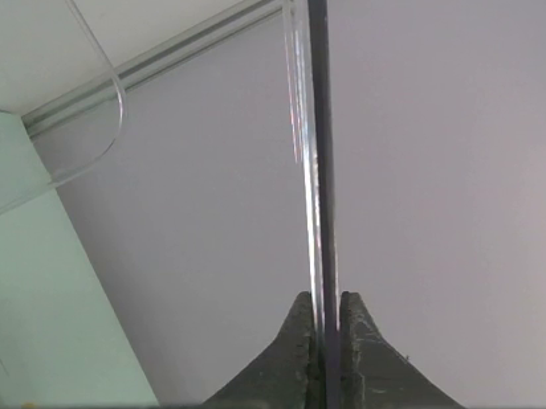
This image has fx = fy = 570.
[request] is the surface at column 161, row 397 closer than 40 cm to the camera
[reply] No.
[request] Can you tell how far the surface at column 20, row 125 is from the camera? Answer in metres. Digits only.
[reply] 0.852
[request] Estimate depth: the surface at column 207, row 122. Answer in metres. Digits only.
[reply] 0.861
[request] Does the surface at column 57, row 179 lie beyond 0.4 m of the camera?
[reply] Yes.
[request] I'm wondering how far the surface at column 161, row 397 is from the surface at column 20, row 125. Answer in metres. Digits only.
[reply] 0.439
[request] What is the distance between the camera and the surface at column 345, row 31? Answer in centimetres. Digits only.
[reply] 81.7
